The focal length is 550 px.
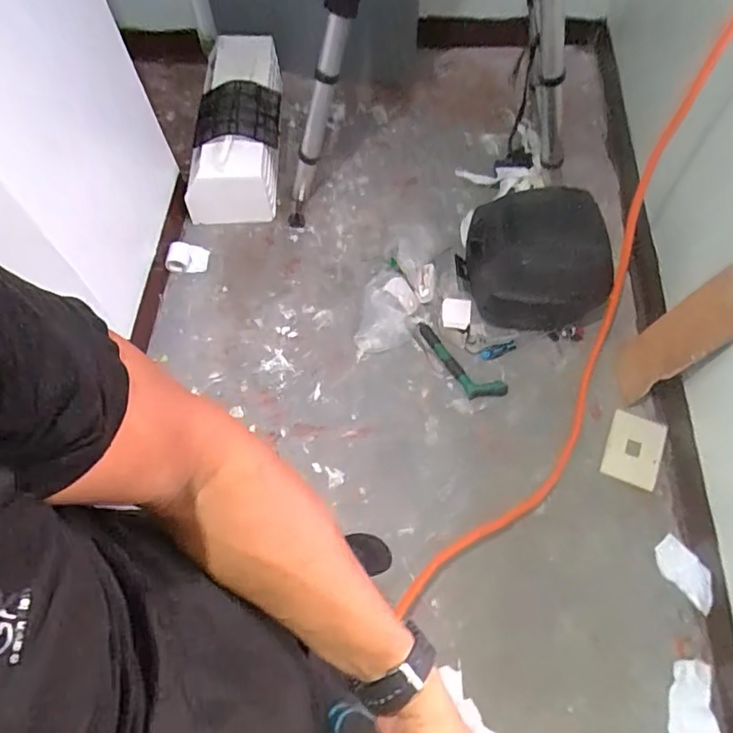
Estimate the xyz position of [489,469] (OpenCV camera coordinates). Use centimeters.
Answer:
(33.6, 28.2, 149.1)

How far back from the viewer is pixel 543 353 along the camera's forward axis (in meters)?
1.620

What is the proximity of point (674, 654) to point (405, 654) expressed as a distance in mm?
1186

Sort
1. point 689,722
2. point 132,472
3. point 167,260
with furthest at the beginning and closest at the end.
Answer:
point 167,260 > point 689,722 > point 132,472

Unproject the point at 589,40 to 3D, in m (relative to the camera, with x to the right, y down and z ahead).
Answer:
(0.969, -1.419, 2.371)

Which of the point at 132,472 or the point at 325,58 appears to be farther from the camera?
the point at 325,58

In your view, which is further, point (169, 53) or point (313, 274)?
point (169, 53)

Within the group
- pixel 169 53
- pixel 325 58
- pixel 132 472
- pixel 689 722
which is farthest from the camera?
pixel 169 53

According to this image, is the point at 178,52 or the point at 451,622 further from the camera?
the point at 178,52

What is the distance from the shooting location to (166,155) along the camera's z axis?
1620mm

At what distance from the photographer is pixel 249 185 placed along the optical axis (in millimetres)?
1676

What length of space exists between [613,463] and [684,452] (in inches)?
7.67

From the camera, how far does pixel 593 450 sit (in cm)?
149.4

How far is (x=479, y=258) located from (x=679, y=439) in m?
0.765

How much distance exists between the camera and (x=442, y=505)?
1.452 m

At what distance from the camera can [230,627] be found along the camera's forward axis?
1.148 ft

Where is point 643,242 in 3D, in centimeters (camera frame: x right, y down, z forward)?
(81.8, -36.5, 160.7)

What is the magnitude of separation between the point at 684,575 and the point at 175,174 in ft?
5.926

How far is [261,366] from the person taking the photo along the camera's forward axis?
162.3 centimetres

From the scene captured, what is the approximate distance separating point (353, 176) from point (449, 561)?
4.779 ft

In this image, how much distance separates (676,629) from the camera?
127.6 centimetres

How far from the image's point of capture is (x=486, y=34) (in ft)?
7.505

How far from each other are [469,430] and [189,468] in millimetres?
1282
